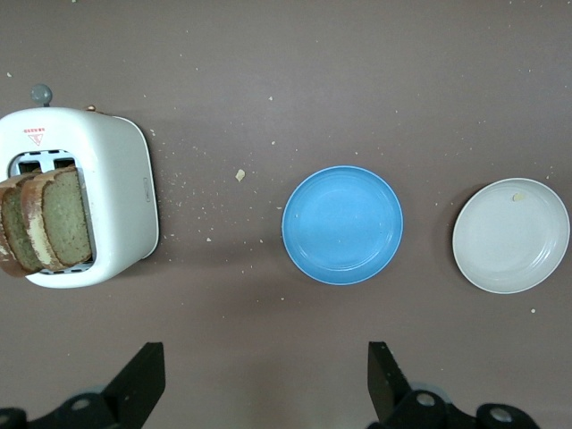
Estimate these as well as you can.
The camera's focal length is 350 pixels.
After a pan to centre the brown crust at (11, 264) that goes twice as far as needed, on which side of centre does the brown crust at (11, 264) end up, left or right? Right.
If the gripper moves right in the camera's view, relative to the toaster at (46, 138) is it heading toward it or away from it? Away from it.
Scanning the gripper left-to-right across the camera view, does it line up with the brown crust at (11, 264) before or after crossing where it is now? Before.
